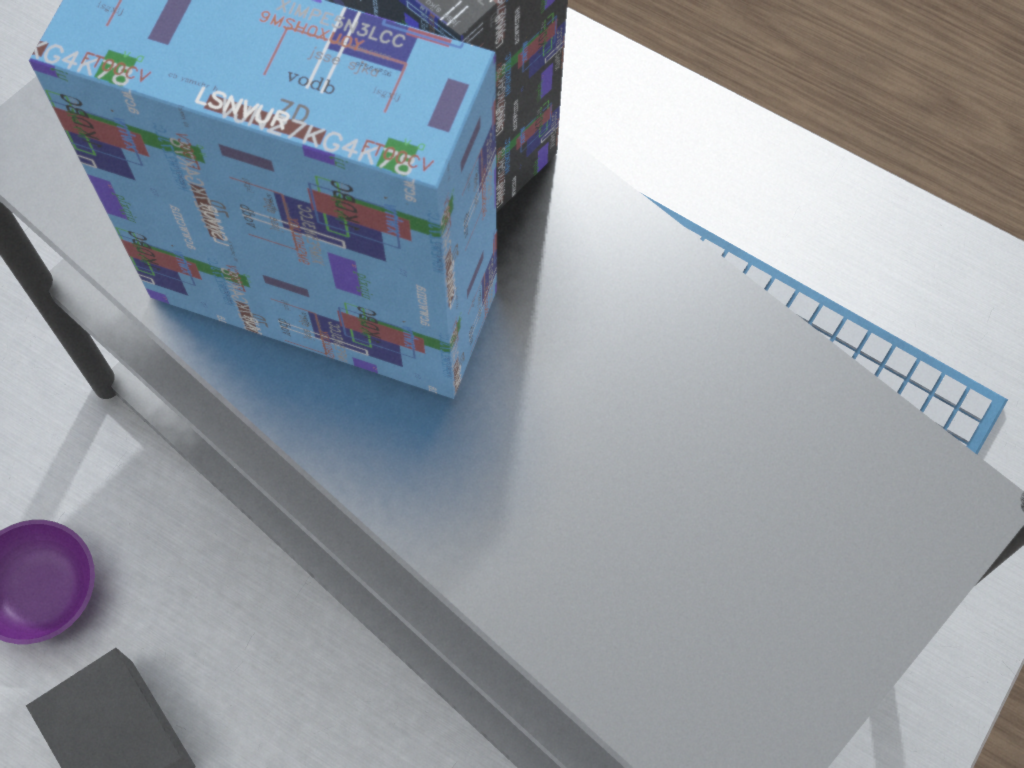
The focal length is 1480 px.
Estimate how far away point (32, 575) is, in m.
0.967
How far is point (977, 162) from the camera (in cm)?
182.5
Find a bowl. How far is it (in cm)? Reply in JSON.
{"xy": [42, 580], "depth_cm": 96.6}
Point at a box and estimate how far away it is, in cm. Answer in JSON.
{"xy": [107, 720], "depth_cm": 89.2}
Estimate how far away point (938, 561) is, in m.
0.653
